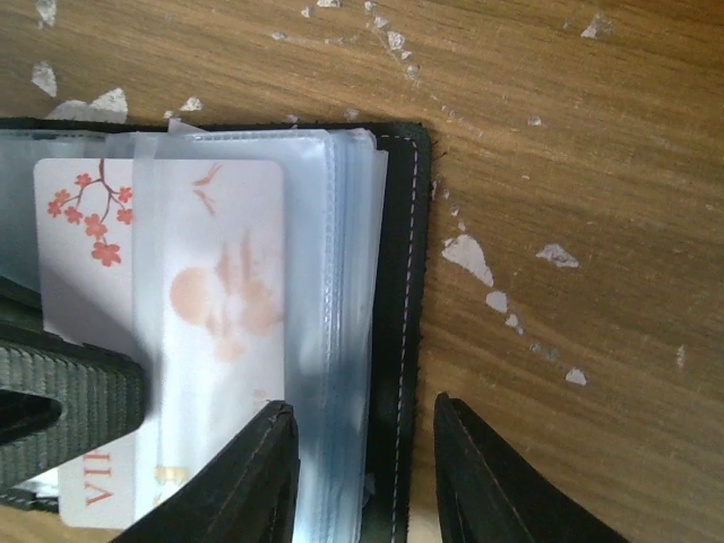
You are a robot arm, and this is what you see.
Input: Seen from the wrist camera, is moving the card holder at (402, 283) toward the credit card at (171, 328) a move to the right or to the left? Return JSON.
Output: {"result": "left"}
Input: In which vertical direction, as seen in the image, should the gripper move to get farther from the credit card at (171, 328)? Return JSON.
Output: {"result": "down"}
